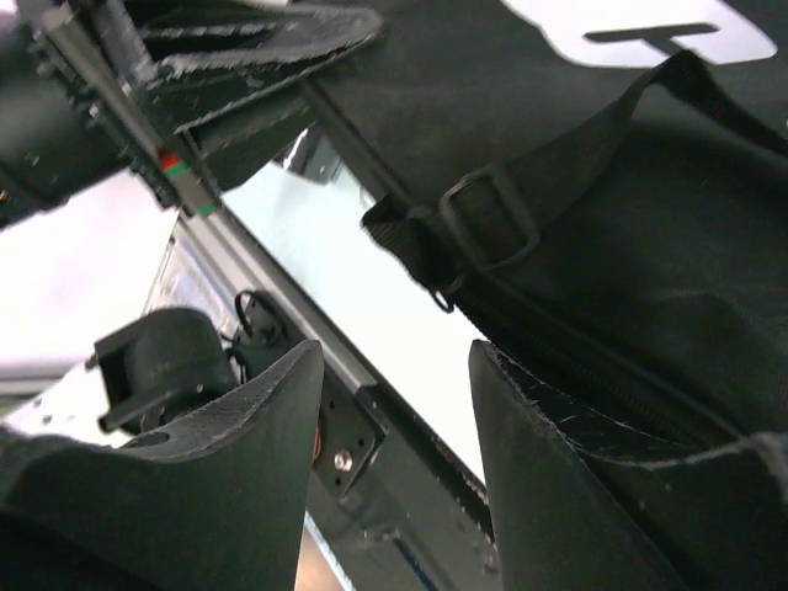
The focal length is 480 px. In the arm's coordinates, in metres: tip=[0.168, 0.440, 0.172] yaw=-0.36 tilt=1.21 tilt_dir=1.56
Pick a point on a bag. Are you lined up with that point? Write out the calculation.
Bag: pixel (575, 177)
Where the gripper would land if lowered straight down: (584, 361)
Error right in the image ≈ 0.054 m
Error up in the image ≈ 0.046 m
Image right, in the arm's axes = (cos(yaw), sin(yaw)) = (cos(-0.36), sin(-0.36)) = (0.936, -0.352)
Image up, in the arm's axes = (-sin(yaw), cos(yaw)) = (0.352, 0.936)
Move = error right × image right + error up × image up = 0.054 × (0.936, -0.352) + 0.046 × (0.352, 0.936) = (0.067, 0.024) m
New position = tip + move = (0.168, 0.440) + (0.067, 0.024) = (0.235, 0.464) m
Distance to move = √(0.067² + 0.024²) = 0.071 m
Lined up (within 0.02 m)? 0.071 ≥ 0.02, so no
